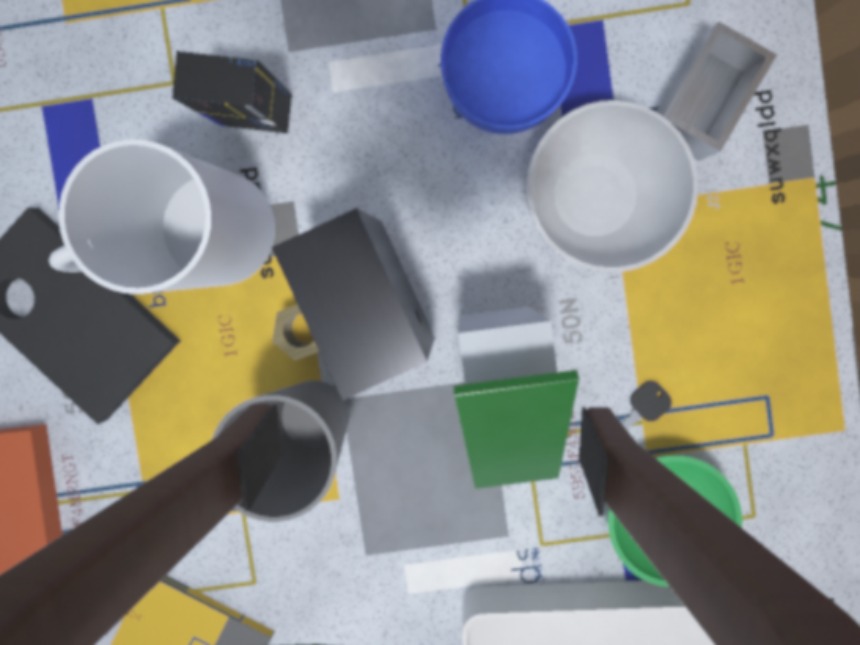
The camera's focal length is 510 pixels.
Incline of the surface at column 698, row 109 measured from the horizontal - 0 degrees
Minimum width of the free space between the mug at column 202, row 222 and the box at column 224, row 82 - 1.3 in
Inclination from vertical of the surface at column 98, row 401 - 90 degrees
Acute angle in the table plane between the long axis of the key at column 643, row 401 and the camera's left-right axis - 42 degrees
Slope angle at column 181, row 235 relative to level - 0 degrees
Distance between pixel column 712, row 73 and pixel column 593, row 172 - 4.5 in
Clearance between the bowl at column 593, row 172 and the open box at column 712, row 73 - 0.3 in
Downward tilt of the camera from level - 82 degrees
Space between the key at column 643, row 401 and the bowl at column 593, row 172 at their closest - 3.9 in
